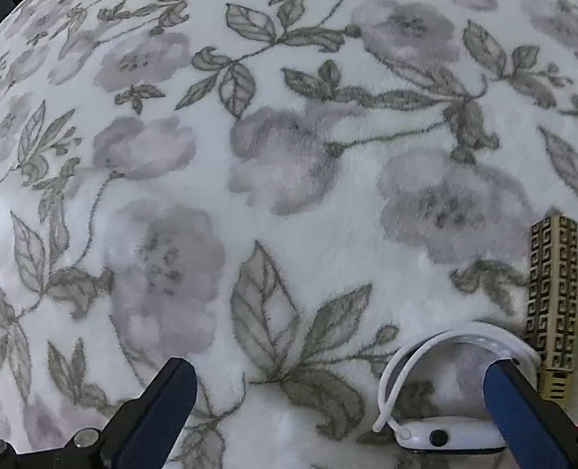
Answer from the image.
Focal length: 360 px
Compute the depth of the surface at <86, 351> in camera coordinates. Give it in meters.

Roughly 0.147 m

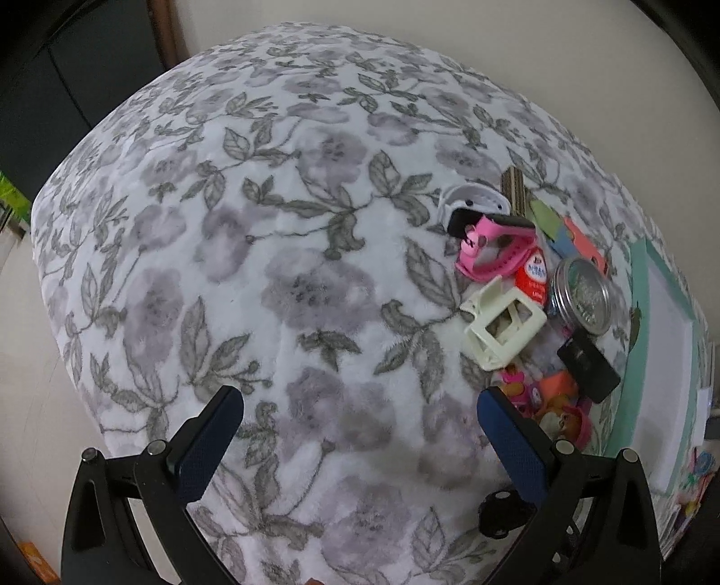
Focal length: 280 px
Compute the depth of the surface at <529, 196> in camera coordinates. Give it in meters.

Roughly 0.224 m

